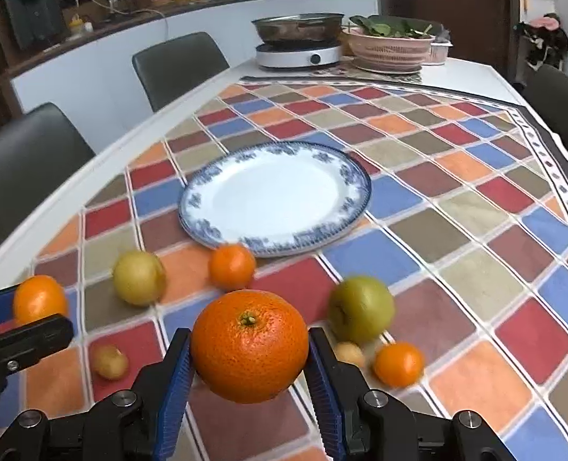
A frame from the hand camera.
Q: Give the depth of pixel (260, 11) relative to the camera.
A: 173.4 centimeters.
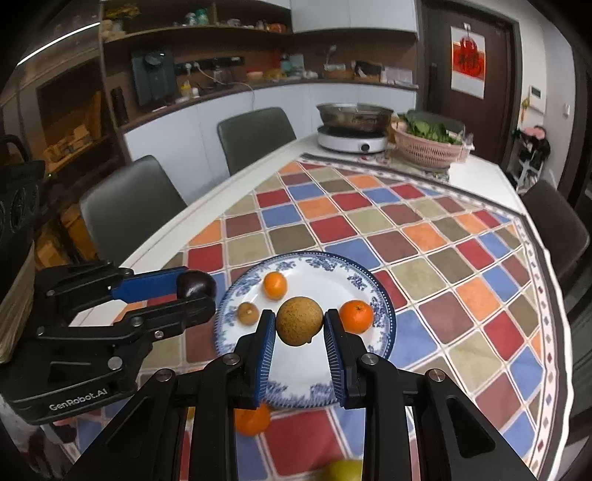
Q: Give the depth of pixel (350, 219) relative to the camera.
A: 41.4 centimeters.
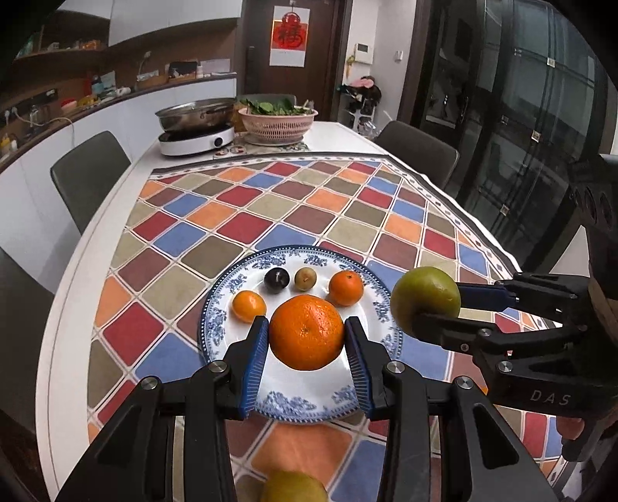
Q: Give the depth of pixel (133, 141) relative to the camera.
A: 128.0 centimeters.
